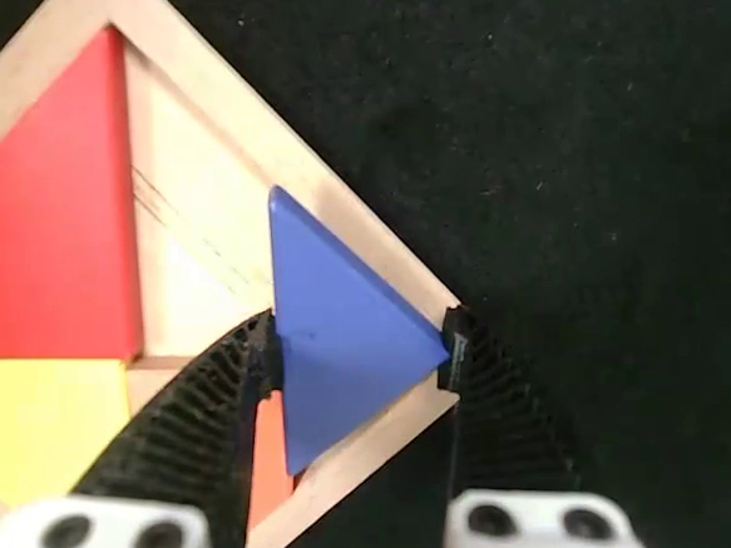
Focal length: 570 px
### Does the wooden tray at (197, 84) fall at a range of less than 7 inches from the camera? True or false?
true

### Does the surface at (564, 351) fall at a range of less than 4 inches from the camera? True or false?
false

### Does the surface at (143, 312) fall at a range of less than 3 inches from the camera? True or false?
false

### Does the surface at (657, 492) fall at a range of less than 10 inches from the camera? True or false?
true

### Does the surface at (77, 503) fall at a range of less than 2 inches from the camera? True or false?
false

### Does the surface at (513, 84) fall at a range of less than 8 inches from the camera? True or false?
true

